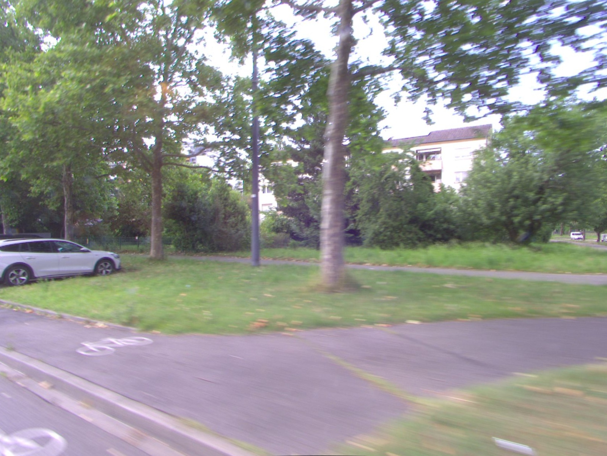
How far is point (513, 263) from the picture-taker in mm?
14352

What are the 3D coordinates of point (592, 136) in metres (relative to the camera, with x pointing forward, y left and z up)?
(9.00, -7.19, 2.19)

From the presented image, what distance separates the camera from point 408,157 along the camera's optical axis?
868 inches

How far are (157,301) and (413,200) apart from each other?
18.6 m

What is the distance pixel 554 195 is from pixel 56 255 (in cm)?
2232

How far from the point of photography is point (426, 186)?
23157 mm

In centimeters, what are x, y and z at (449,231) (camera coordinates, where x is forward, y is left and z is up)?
(2389, -953, -25)

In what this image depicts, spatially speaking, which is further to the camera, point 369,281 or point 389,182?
point 389,182

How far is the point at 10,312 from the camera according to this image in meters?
7.93

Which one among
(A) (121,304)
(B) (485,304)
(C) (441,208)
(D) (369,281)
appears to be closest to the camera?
(B) (485,304)

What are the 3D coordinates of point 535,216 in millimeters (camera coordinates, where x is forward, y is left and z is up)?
(19434, -12405, 612)

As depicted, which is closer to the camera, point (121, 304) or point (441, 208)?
point (121, 304)

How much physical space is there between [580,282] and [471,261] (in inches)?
195

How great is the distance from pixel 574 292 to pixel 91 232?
42.8m

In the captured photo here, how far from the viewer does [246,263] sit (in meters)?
17.7

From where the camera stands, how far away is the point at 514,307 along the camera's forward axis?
6.54 meters

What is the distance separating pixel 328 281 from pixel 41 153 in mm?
14117

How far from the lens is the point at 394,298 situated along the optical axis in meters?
7.33

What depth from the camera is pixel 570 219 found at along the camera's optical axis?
1844 cm

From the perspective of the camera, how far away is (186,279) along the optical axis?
427 inches

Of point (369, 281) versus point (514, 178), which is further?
point (514, 178)

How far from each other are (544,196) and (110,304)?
20.7m

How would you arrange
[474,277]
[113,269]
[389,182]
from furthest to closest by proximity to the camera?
[389,182] > [113,269] > [474,277]
